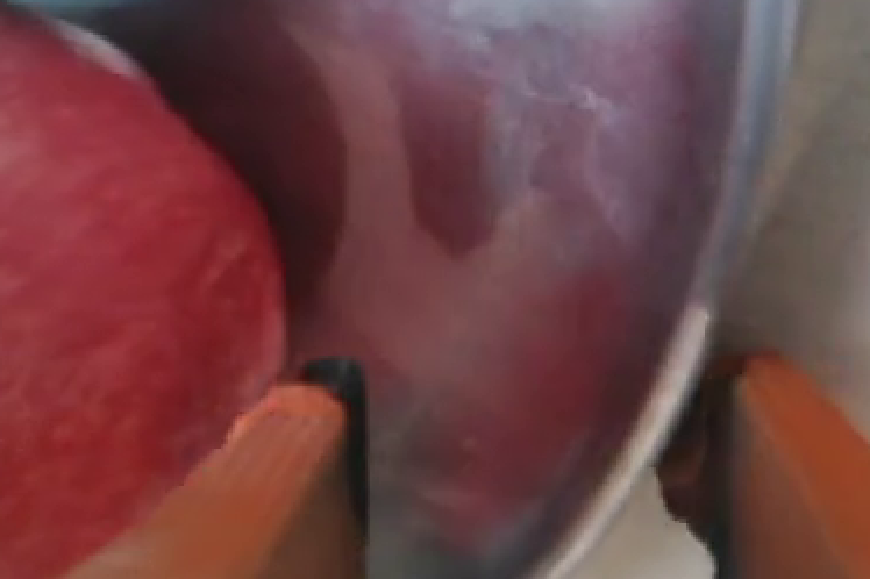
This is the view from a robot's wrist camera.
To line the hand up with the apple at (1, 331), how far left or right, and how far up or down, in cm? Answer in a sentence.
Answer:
Shift 5.2 centimetres left and 1.7 centimetres up.
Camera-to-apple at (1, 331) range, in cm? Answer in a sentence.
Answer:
I'd estimate 11.0 centimetres.
